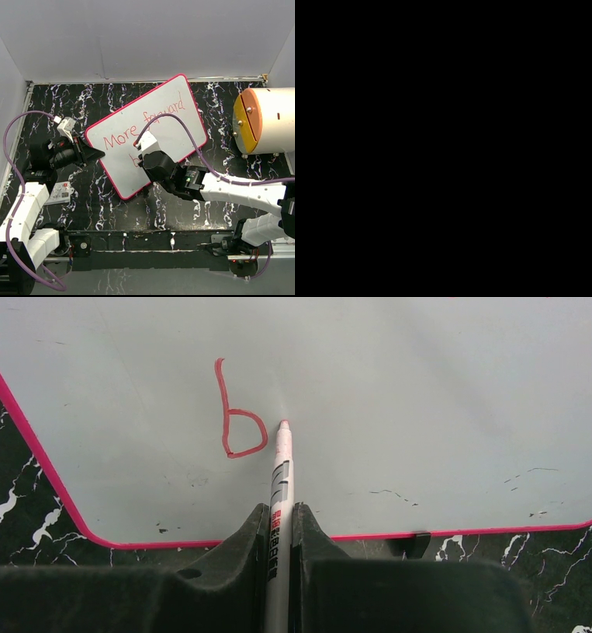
distance camera to the white marker at (280,484): 5.9 inches.
the spot at pixel (202,611) vs the spot at pixel (266,436) farther: The spot at pixel (266,436).
the spot at pixel (395,311) or the spot at pixel (152,613) farther away: The spot at pixel (395,311).
d(the spot at pixel (152,613), the white marker at (280,484)): 4.5 inches.
excess range of the spot at pixel (246,419) relative to the spot at pixel (286,559): 2.8 inches.
measured depth of the spot at pixel (182,450): 7.7 inches.
range the spot at pixel (246,419) to the spot at pixel (266,436): 0.6 inches.
